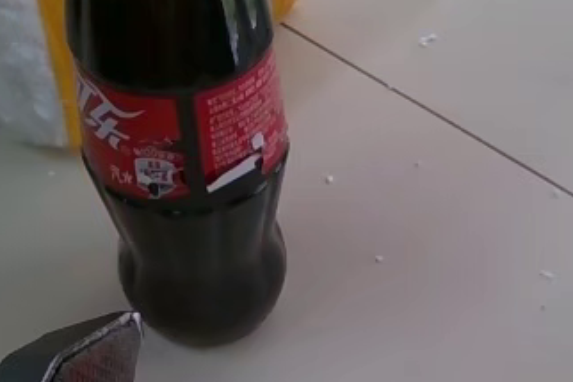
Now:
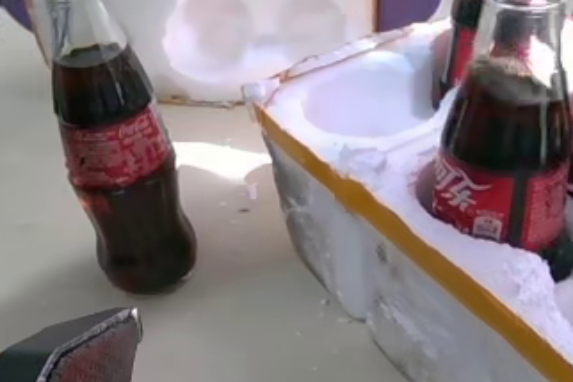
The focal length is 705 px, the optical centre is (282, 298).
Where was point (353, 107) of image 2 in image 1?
out of view
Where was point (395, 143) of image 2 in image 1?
out of view
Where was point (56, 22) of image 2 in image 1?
out of view
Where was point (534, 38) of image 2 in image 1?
out of view
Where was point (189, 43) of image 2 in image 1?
out of view
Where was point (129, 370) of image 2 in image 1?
on the gripper
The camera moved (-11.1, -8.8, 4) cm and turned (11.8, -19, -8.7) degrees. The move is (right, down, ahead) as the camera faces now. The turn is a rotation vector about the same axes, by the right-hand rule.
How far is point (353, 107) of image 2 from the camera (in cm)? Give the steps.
In image 1: out of view, so can't triangulate
Depth by eye ~ 35.7 cm
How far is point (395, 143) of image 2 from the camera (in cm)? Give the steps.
In image 1: out of view, so can't triangulate
Depth by eye ~ 30.4 cm
